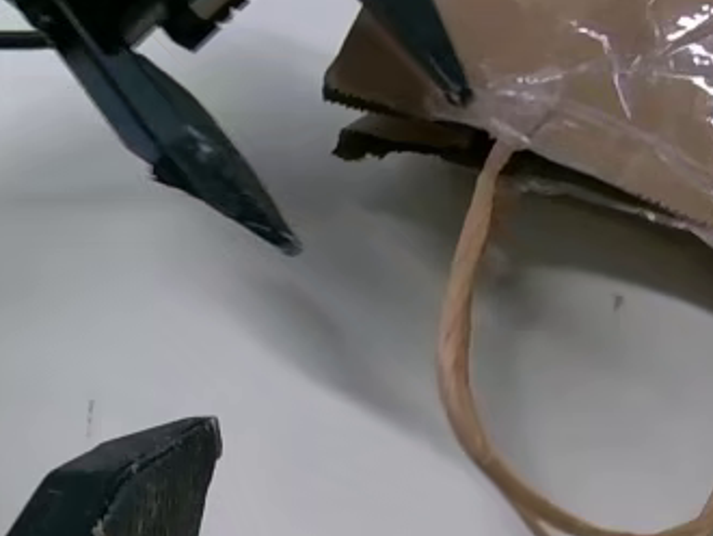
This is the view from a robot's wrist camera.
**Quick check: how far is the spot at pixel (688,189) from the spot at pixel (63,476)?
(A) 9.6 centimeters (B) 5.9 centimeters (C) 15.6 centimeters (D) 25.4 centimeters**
(C) 15.6 centimeters

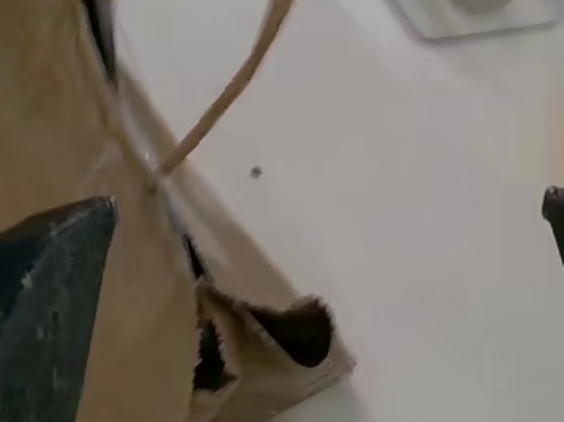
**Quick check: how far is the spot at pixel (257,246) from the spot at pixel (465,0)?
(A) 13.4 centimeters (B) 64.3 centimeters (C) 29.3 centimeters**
(C) 29.3 centimeters

